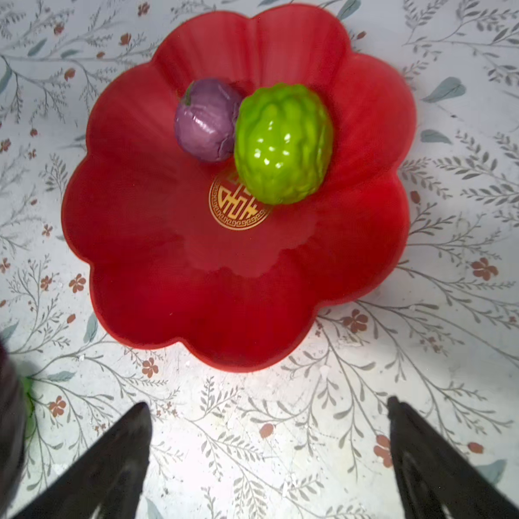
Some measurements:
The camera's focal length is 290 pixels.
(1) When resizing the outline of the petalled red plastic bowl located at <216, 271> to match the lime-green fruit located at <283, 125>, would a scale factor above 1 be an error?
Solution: Yes.
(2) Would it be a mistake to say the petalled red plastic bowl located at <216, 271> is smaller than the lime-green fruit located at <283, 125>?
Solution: Yes.
